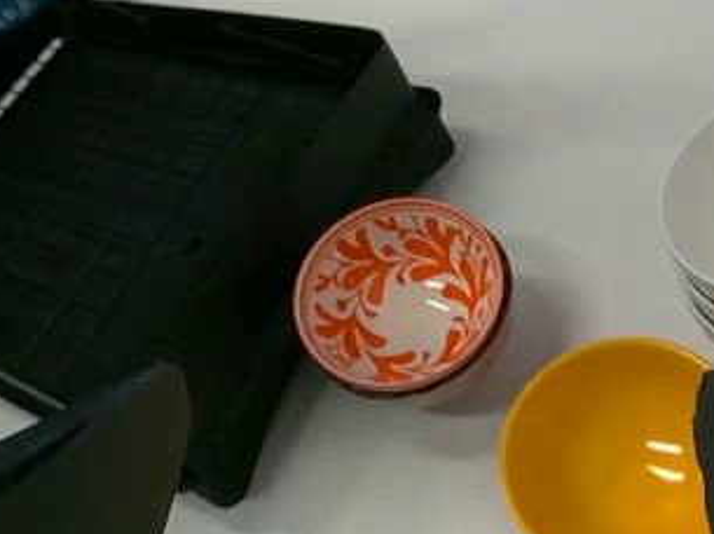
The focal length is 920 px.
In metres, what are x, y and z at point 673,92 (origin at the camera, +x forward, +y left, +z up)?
(0.574, -0.203, 0.113)

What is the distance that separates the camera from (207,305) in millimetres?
495

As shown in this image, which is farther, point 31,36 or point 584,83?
point 31,36

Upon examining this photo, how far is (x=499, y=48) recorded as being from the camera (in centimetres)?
66.9

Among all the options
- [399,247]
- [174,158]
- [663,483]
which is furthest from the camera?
[174,158]

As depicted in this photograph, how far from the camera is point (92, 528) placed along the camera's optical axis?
11.6 centimetres

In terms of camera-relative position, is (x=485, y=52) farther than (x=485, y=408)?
Yes

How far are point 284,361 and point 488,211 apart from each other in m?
0.160

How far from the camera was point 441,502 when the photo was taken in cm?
48.9

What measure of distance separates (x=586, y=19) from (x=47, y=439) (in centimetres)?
60.3

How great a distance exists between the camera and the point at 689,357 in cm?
39.8

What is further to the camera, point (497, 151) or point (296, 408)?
point (497, 151)

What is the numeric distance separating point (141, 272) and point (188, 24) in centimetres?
18.9

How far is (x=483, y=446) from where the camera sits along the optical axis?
497 mm

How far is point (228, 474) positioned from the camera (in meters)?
0.532

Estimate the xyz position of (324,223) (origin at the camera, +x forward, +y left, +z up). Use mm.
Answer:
(550, 18, 25)

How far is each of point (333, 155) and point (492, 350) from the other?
153 millimetres

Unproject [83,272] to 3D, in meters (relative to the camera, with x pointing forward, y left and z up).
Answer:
(0.688, 0.195, -0.004)

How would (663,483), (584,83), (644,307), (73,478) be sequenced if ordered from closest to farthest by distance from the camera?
(73,478)
(663,483)
(644,307)
(584,83)

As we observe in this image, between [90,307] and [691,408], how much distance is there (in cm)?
42.4

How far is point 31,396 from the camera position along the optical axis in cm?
58.4

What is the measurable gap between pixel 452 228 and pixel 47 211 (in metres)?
0.373

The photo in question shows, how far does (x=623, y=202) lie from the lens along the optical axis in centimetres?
54.3
